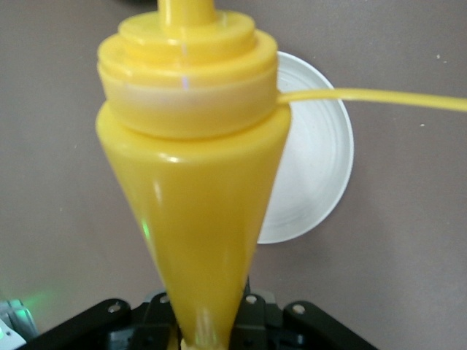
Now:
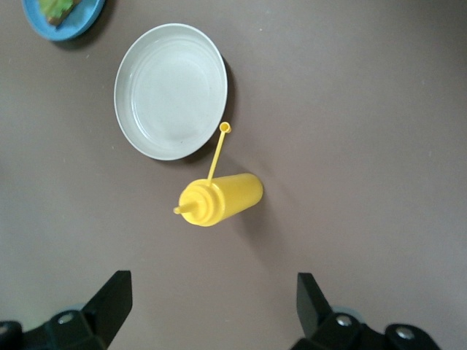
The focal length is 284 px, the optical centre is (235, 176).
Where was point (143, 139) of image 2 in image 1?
hidden
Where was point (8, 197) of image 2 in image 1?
out of view
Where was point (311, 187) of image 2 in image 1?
[390, 333]
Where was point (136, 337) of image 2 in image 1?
out of view
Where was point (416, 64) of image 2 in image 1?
out of view
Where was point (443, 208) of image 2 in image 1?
out of view
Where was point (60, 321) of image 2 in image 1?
on the gripper
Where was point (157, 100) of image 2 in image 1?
hidden
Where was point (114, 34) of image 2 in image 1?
hidden
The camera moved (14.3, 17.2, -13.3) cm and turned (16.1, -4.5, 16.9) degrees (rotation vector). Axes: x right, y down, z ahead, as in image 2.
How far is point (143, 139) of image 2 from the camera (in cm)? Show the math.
In image 1: hidden, so can't triangulate
Estimated depth ~ 44.8 cm
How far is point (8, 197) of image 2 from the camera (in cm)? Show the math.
In image 1: out of view, so can't triangulate
Estimated depth ~ 60.3 cm
